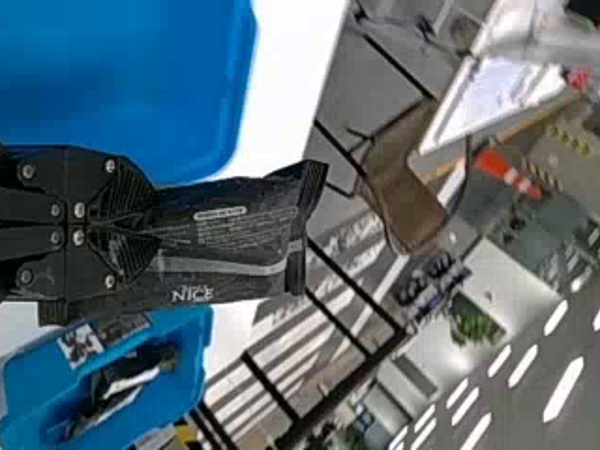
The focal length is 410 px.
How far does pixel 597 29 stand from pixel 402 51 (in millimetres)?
1065

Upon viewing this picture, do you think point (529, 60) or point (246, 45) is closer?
point (246, 45)

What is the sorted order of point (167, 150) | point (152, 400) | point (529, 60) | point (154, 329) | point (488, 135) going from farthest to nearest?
point (488, 135) → point (529, 60) → point (152, 400) → point (154, 329) → point (167, 150)

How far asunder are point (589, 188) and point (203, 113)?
8222mm

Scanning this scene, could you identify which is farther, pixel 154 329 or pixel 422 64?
pixel 422 64

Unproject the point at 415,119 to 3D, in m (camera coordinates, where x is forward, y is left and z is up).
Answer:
(1.616, -0.455, 0.420)

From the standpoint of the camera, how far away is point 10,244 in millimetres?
116

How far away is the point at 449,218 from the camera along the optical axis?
6.225ft

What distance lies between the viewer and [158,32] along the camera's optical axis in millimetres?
291

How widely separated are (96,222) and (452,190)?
5232 millimetres

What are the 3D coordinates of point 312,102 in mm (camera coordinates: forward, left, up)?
(487, -14, 147)

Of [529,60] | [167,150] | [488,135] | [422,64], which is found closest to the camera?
[167,150]

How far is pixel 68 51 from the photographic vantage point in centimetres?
25.8

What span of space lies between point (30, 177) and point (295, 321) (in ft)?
13.273

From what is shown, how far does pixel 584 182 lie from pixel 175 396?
8.044 m

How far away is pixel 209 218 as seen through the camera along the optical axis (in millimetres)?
179

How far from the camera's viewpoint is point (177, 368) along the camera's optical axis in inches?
25.14

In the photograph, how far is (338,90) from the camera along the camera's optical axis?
1.923 meters

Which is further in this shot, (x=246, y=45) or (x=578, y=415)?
(x=578, y=415)

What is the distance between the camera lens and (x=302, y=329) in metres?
4.429

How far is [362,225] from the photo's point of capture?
11.612 ft

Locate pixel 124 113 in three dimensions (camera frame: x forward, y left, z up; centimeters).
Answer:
(31.3, 13.8, 8.8)

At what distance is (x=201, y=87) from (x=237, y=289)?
0.166m
